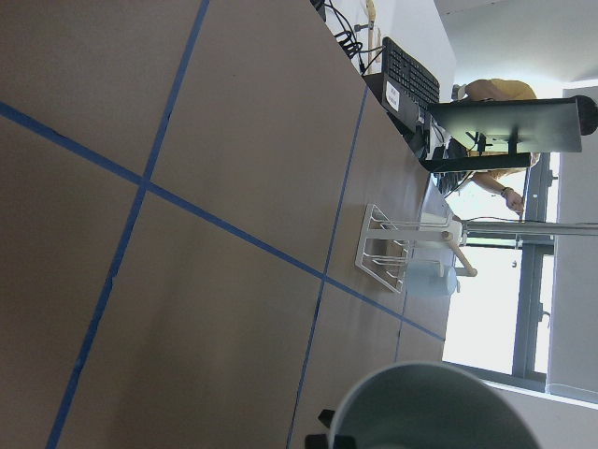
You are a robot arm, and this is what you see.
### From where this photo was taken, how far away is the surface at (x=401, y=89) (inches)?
44.1 in.

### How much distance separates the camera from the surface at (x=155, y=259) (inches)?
18.6 in.

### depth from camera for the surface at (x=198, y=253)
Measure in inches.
20.6 in.

